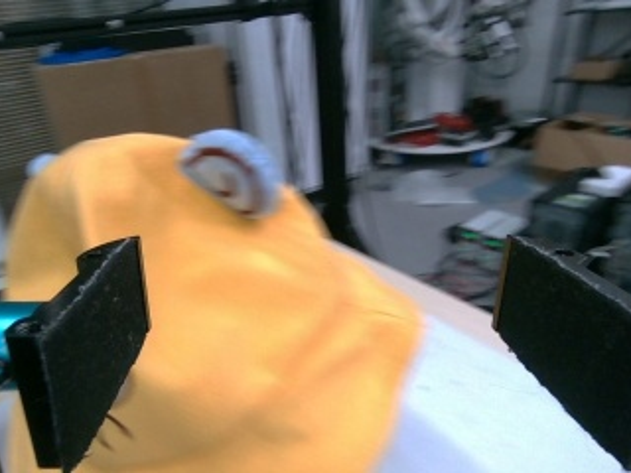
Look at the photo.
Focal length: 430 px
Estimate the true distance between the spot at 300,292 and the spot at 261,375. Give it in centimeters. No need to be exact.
Close to 4 cm.

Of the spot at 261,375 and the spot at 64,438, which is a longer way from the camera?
The spot at 261,375, by depth.

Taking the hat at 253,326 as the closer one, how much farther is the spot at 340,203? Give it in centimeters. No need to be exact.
About 131 cm further away.

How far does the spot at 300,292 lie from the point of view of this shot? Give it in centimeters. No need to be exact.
It's about 18 cm away.

